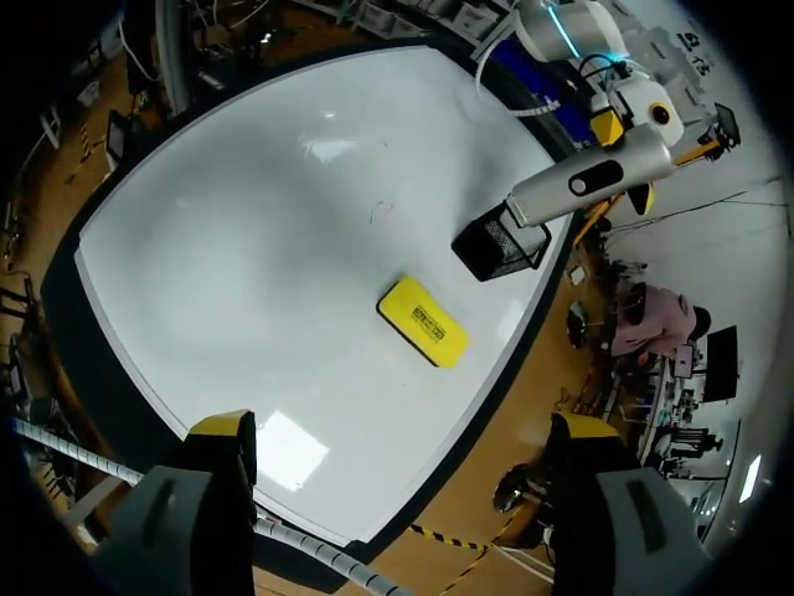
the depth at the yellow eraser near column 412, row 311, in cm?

Somewhere near 28.0cm.

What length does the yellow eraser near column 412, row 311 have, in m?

I'd put the yellow eraser near column 412, row 311 at 0.113m.

